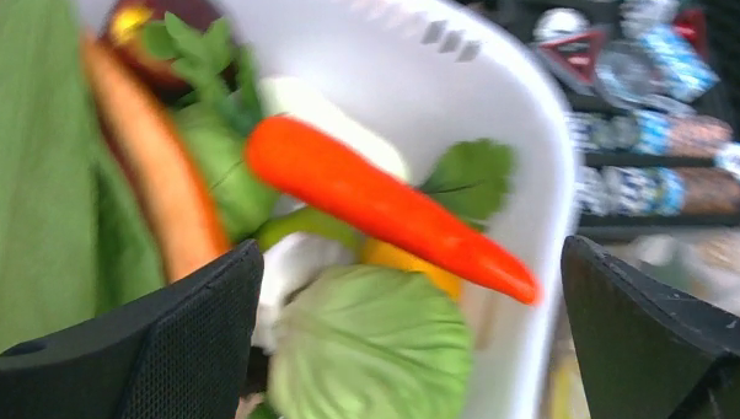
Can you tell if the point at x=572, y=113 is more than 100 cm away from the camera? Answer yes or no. no
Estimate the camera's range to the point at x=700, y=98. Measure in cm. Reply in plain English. The point at x=700, y=98 appears at a camera distance of 45.8 cm.
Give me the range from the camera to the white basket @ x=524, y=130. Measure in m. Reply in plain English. The camera sees the white basket @ x=524, y=130 at a depth of 0.308 m.
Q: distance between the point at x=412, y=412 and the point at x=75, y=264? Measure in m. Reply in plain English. The distance separating the point at x=412, y=412 and the point at x=75, y=264 is roughly 0.152 m.
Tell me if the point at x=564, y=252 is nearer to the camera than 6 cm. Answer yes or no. no
